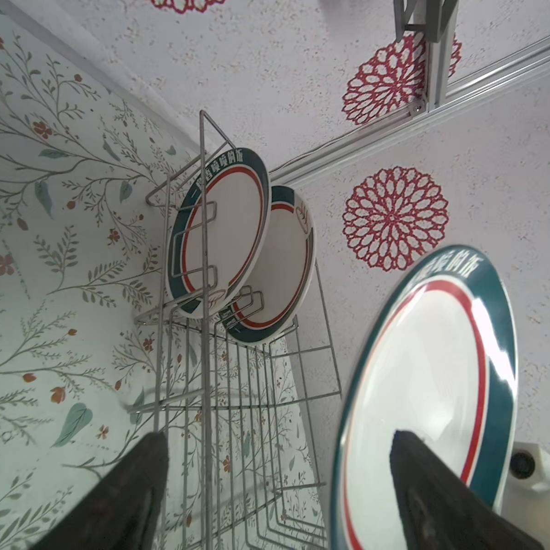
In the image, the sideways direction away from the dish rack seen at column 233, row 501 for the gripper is right.
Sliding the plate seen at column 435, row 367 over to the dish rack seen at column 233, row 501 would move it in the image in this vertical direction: down.
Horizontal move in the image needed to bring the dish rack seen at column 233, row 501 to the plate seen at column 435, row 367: right.
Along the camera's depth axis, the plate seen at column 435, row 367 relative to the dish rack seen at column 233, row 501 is closer.
